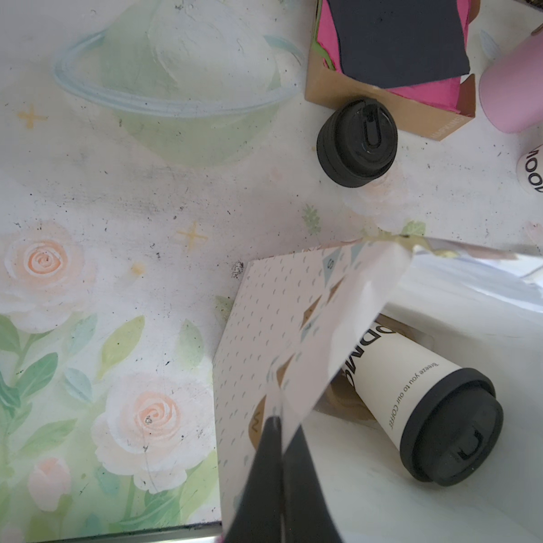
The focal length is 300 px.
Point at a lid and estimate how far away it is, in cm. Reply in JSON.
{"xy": [355, 145], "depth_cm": 33.8}
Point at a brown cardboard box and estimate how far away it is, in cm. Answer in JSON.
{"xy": [331, 89], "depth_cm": 36.0}
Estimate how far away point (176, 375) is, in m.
0.310
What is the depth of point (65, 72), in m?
0.310
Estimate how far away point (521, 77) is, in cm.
41.5
